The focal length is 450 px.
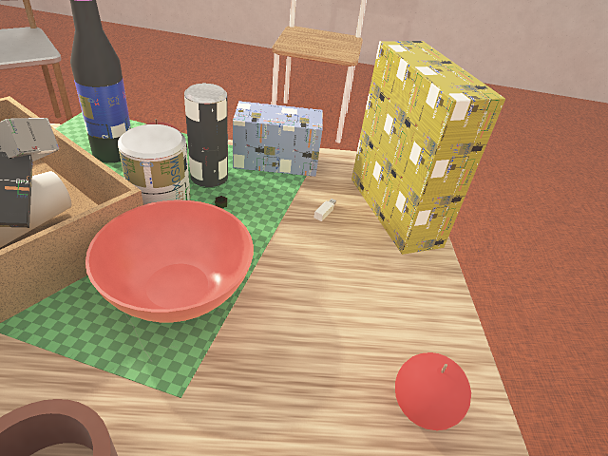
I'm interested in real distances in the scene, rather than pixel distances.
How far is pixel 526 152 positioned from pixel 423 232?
2.438 meters

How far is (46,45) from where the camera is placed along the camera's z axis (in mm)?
1966

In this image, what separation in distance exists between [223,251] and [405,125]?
0.255 m

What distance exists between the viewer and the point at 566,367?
58.93 inches

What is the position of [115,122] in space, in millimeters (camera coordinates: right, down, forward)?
(-261, -147, 617)

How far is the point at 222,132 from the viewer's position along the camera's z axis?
1.905 ft

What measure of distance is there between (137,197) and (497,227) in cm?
189.3

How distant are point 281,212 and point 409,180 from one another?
17.7 centimetres

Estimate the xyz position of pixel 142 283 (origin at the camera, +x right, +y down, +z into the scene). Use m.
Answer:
(-0.173, 0.060, 0.479)

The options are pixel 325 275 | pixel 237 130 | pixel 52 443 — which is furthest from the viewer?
pixel 237 130

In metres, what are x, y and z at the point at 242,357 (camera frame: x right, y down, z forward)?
(-0.059, 0.125, 0.430)

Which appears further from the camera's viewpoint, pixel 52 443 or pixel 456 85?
pixel 456 85

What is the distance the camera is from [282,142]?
0.641 meters

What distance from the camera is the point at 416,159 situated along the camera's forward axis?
50.5 centimetres

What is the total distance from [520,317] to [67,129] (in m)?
1.576

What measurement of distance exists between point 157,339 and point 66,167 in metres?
0.294

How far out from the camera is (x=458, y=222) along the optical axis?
204.7 cm

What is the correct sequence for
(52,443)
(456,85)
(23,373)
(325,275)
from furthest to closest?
(325,275), (456,85), (23,373), (52,443)

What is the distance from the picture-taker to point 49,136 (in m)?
0.470

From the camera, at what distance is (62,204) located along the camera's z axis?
20.39 inches

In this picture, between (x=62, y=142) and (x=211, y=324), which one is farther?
(x=62, y=142)

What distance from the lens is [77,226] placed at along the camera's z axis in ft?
1.464

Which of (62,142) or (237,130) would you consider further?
(237,130)
